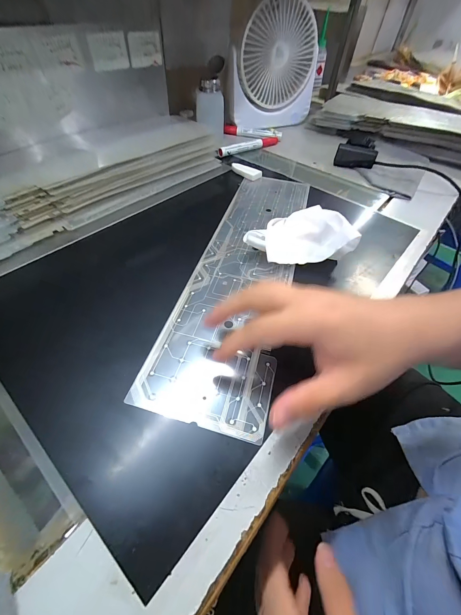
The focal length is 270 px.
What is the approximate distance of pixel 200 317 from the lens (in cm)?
26.6

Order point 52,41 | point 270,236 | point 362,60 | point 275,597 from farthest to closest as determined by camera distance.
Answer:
point 362,60 > point 52,41 > point 270,236 > point 275,597

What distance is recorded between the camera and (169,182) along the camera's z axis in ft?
1.372

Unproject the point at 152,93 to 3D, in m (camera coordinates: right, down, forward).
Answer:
(-0.135, -0.371, 0.462)

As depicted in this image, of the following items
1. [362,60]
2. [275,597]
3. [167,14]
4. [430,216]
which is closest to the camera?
[275,597]

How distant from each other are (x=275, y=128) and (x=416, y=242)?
1.467ft

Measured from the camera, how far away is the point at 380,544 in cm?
28.5

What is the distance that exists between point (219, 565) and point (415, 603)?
0.227 m

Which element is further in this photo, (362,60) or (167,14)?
(362,60)

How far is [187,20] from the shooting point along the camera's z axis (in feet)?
1.837

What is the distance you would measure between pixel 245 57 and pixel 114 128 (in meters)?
0.289

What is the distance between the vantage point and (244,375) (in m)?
0.227

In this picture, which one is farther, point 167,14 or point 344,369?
point 167,14

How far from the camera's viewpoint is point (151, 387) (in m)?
0.217

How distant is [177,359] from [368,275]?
24.4 cm

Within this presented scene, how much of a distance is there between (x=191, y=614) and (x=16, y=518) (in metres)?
0.121

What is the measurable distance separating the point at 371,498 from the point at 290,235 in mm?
333

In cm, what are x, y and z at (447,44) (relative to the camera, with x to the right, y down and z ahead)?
(133.1, -161.2, 163.3)

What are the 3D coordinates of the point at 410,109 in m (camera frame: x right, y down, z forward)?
(0.400, -0.438, 0.590)

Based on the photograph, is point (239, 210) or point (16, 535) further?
point (239, 210)

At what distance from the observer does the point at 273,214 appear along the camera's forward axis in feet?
1.288

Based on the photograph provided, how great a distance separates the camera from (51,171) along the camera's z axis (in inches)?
15.56

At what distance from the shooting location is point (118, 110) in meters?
0.432
